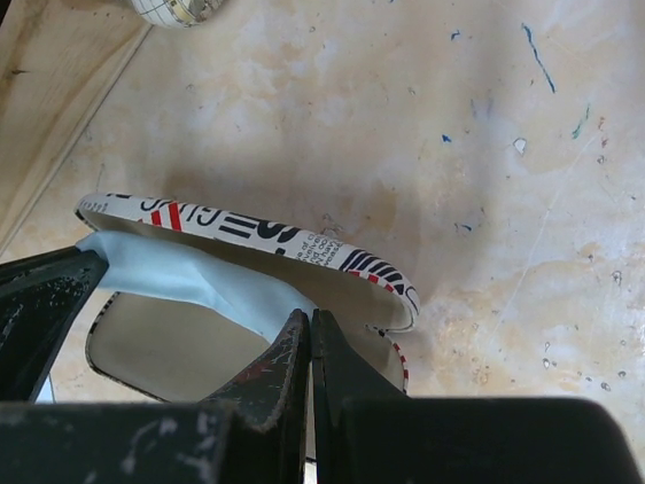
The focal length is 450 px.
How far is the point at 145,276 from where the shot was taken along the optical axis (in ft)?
0.634

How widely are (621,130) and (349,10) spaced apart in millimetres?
105

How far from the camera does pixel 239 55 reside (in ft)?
0.653

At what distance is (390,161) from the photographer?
180mm

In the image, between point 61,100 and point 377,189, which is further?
point 61,100

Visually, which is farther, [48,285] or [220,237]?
[48,285]

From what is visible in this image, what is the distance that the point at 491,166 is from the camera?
6.43 inches

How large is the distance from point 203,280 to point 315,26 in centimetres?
11.0

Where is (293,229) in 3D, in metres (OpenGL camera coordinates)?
(-0.010, 0.004, -0.154)

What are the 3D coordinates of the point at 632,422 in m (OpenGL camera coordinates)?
(0.115, -0.067, -0.161)

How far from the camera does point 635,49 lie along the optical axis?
13.7 cm

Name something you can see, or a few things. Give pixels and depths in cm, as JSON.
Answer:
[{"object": "case", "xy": [246, 225], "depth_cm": 16.0}]

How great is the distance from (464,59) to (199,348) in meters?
0.168

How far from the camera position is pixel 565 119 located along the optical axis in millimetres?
150

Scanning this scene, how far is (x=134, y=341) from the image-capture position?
221 millimetres

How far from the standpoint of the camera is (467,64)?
15.9cm

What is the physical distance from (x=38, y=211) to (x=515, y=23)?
0.290 metres

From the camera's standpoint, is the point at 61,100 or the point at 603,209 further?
the point at 61,100
